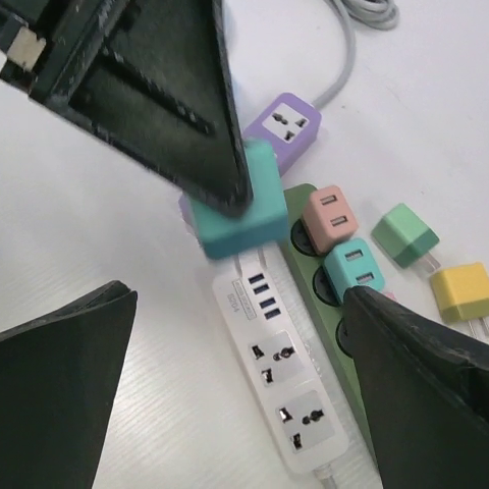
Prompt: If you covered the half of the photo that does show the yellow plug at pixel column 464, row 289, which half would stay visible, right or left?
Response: left

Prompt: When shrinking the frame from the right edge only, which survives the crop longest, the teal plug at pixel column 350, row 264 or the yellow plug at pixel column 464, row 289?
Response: the teal plug

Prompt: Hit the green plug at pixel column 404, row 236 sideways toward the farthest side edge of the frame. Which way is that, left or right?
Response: left

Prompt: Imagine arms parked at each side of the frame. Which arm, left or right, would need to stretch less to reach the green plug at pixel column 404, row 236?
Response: right

